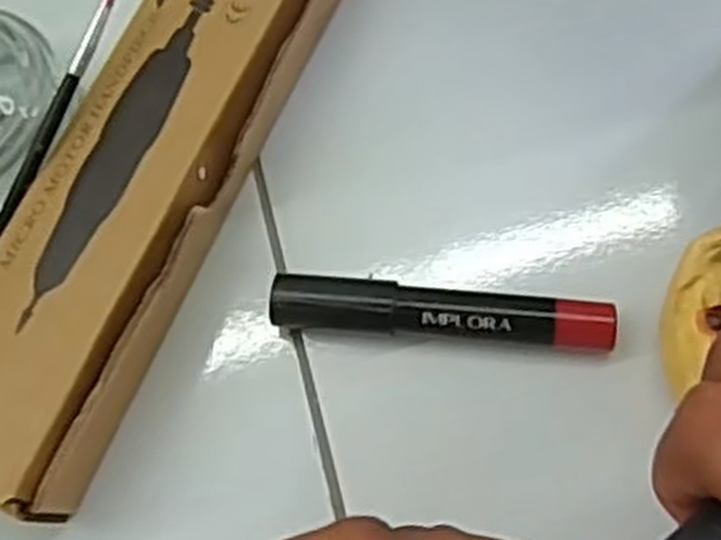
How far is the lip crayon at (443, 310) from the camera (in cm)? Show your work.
Edges: (269, 301), (617, 325)
Actual size ≈ 11.2 cm
Size in the image = √((617 − 269)² + (325 − 301)²) = 349 px
Focal length ≈ 970 px
Distance = focal length × actual size / size in the image = 970 × 11.2 / 349 = 31.1 cm
